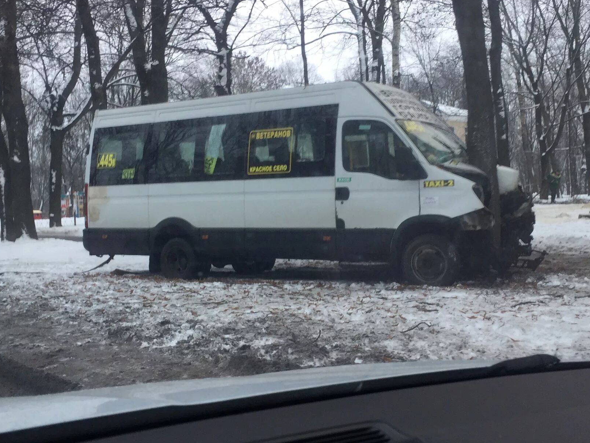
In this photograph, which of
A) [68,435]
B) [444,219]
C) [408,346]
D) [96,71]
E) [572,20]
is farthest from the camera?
[572,20]

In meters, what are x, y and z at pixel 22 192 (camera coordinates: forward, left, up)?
(21.14, 7.41, 0.78)

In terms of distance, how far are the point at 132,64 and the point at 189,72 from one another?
9.91 feet

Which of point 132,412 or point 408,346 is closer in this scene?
point 132,412

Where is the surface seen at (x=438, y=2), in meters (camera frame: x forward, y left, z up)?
(17.28, -3.25, 4.94)

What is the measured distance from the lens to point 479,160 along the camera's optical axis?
428 inches

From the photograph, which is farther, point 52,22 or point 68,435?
point 52,22

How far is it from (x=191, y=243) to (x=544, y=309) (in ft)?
20.3

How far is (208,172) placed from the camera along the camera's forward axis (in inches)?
485

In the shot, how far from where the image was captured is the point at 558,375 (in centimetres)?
343

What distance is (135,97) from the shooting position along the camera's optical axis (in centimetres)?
2324

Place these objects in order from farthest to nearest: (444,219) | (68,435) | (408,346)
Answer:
(444,219) → (408,346) → (68,435)

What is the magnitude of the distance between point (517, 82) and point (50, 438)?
40502 millimetres

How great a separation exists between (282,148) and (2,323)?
478 cm

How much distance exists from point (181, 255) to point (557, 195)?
2663 cm

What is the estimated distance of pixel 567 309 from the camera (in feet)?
26.4

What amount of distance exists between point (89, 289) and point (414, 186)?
4.96 metres

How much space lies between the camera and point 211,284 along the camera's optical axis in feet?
38.4

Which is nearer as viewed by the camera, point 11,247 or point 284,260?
point 284,260

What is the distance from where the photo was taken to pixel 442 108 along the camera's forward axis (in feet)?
57.9

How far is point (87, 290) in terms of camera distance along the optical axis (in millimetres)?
11291

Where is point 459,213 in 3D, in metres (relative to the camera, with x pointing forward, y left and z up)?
(10.16, -2.18, 0.10)

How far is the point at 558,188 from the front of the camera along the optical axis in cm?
3494
